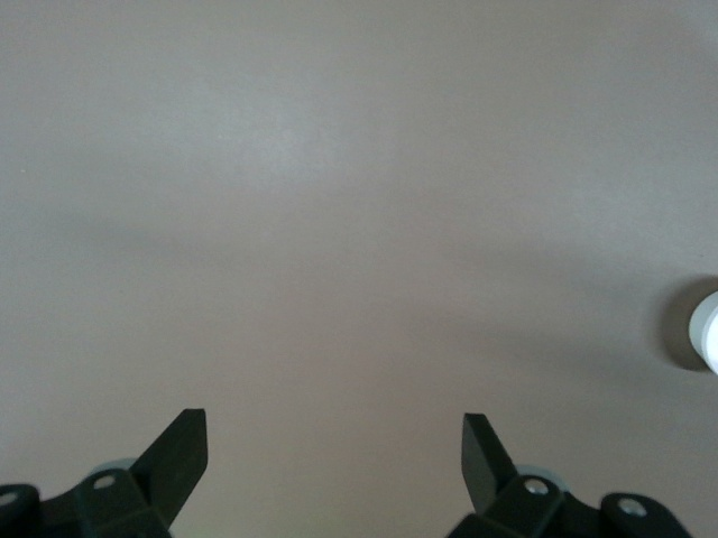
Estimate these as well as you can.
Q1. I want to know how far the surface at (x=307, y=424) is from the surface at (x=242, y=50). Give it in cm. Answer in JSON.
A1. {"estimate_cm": 49.2}

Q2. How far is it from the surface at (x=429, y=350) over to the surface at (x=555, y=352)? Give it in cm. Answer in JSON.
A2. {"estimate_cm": 15.8}

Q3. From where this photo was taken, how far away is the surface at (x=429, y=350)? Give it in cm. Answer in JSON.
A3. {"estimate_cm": 56.3}

